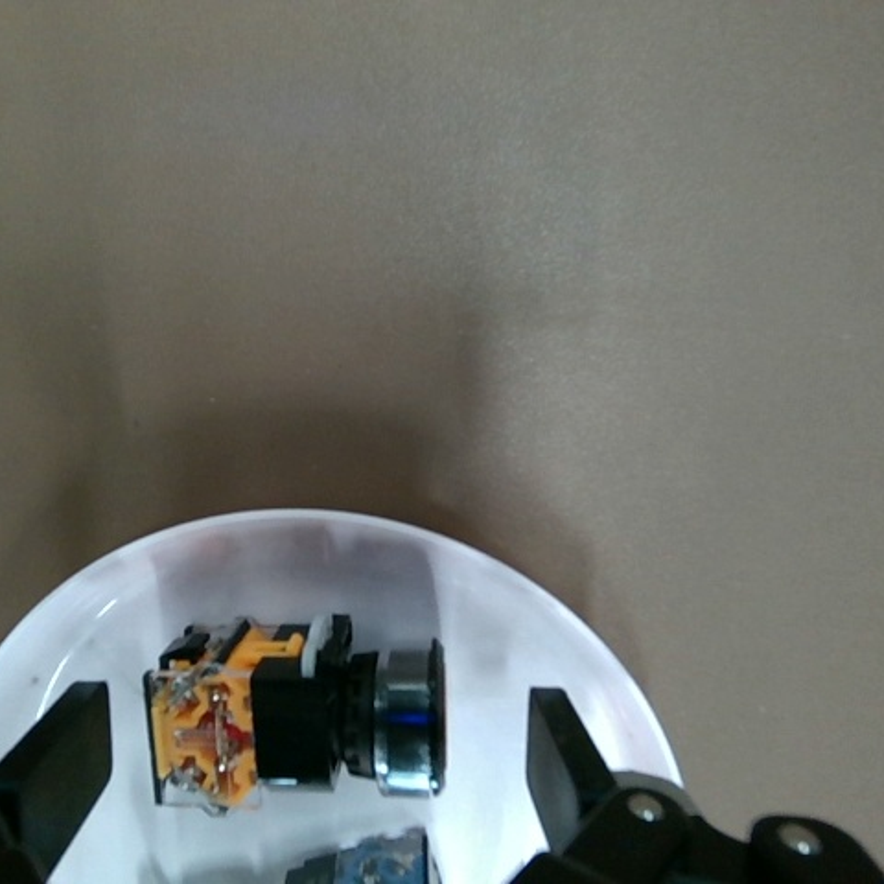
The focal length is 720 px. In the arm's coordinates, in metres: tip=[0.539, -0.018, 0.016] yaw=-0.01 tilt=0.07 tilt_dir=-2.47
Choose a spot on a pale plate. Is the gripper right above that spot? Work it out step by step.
Pale plate: pixel (516, 590)
Going straight down, the gripper lands at: (326, 704)
Gap right in the picture: about 0.044 m
Gap up in the picture: about 0.026 m
Picture right, in the arm's axes = (cos(yaw), sin(yaw)) = (cos(-0.01), sin(-0.01)) = (1.000, -0.010)
Picture up, in the arm's axes = (-sin(yaw), cos(yaw)) = (0.010, 1.000)
Move = gap right * picture right + gap up * picture up = 0.044 * (1.000, -0.010) + 0.026 * (0.010, 1.000) = (0.044, 0.026) m
Target = tip + move = (0.539, -0.018) + (0.044, 0.026) = (0.583, 0.008) m
Length of the move = sqrt(0.044^2 + 0.026^2) = 0.051 m
Lined up (within 0.02 m)? 0.051 >= 0.02, so no
